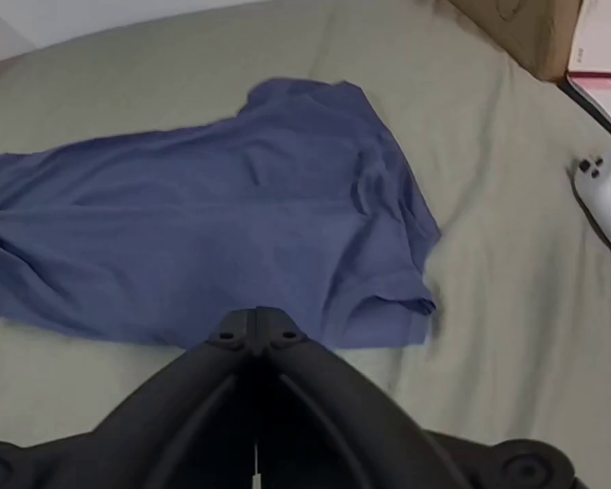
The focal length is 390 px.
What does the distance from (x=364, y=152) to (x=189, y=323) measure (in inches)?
10.42

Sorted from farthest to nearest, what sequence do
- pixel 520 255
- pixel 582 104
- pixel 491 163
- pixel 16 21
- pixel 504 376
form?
pixel 16 21 → pixel 582 104 → pixel 491 163 → pixel 520 255 → pixel 504 376

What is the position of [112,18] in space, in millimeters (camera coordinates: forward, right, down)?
(922, -576, -660)

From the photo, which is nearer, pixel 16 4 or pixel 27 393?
pixel 27 393

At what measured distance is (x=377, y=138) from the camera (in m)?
0.450

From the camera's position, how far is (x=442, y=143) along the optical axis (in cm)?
44.2

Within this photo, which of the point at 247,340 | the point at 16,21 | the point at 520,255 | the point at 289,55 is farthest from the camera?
the point at 16,21

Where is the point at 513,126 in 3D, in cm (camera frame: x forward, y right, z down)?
(45.3, 27.6, -13.8)

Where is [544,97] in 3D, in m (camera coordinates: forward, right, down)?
(0.496, 0.370, -0.198)

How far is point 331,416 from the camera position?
0.242ft

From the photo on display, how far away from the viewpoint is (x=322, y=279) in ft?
1.084

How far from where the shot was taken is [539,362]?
26.9 cm

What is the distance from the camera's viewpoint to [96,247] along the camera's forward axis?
36.8cm

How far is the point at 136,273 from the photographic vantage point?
13.71 inches

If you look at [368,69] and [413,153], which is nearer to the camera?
[413,153]

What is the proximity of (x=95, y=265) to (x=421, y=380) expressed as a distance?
30.8 centimetres

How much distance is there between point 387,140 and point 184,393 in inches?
16.55

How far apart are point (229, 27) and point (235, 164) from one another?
533 millimetres

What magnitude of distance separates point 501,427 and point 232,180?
350mm

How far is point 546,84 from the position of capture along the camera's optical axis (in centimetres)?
52.2

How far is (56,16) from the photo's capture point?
0.887 m

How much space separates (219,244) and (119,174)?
0.191 metres
